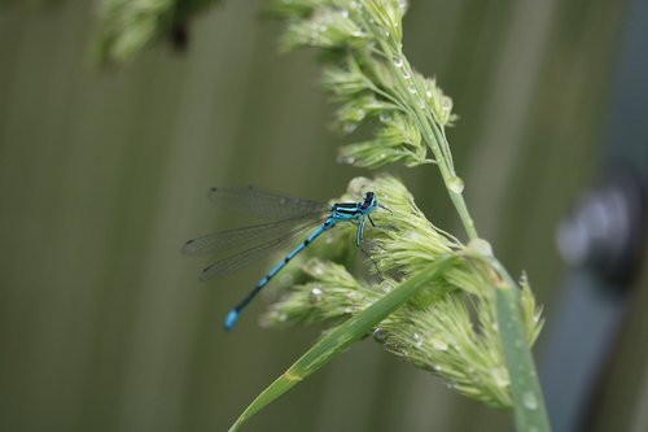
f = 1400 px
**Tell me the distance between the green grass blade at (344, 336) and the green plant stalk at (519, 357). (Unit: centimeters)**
3.2 centimeters

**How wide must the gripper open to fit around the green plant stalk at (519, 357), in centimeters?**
0.4 centimeters

